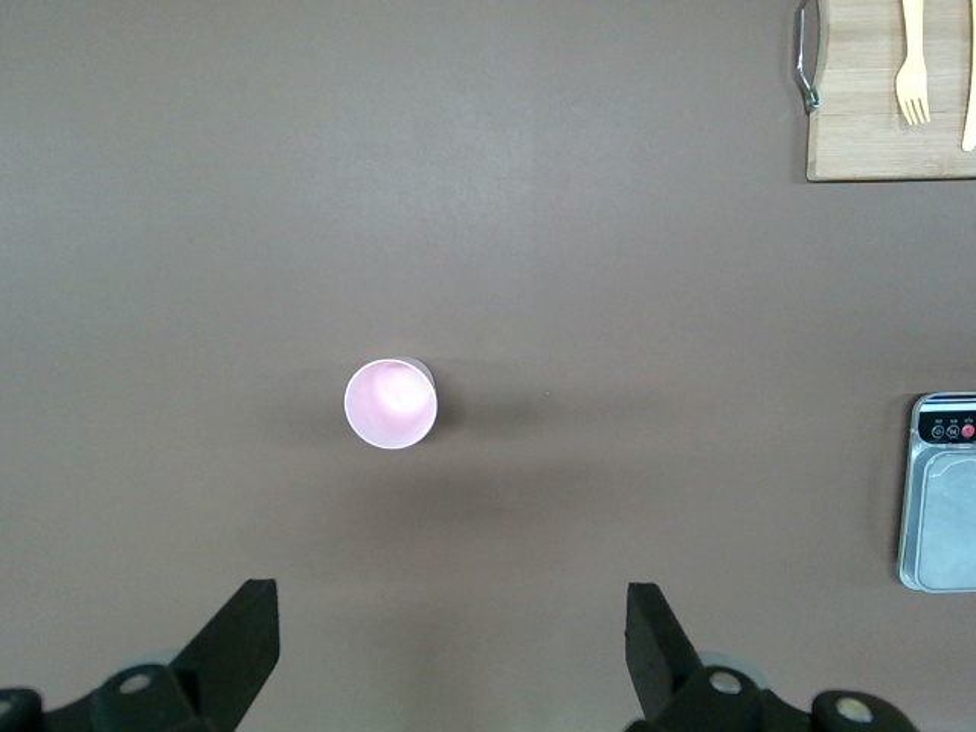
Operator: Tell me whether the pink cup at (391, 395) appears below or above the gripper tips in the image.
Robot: above
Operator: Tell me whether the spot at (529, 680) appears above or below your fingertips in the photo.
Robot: below
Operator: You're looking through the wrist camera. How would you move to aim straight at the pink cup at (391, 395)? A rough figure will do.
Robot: 3in to the left; 0in up
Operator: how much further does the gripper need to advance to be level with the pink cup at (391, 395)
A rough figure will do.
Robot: 16in
